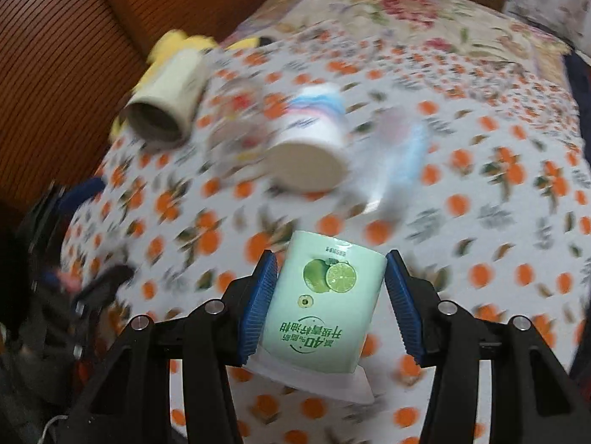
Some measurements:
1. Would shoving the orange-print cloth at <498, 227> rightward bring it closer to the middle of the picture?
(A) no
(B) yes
A
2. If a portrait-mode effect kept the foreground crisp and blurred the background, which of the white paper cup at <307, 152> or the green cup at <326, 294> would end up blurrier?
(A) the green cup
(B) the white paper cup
B
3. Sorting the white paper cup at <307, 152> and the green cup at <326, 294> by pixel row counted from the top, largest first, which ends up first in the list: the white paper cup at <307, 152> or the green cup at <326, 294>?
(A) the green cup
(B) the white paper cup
A
